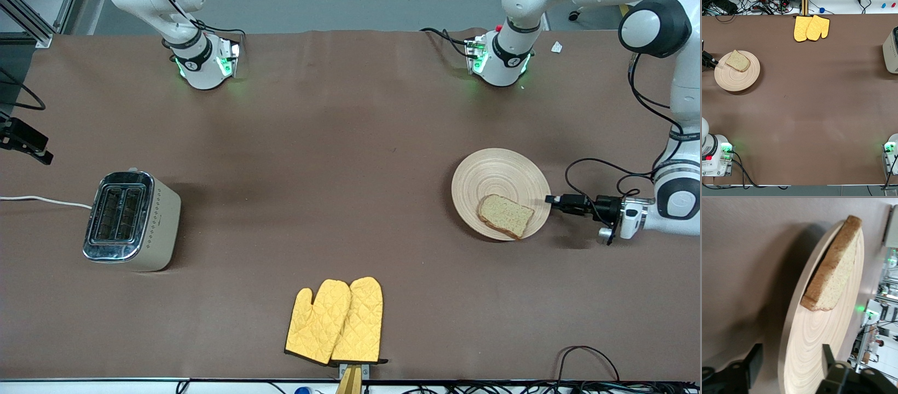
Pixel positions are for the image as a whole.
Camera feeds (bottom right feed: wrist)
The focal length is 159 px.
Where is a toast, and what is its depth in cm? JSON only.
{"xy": [833, 279], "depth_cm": 19.9}
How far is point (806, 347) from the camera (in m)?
0.267
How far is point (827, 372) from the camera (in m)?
0.112
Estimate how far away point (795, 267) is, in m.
0.212
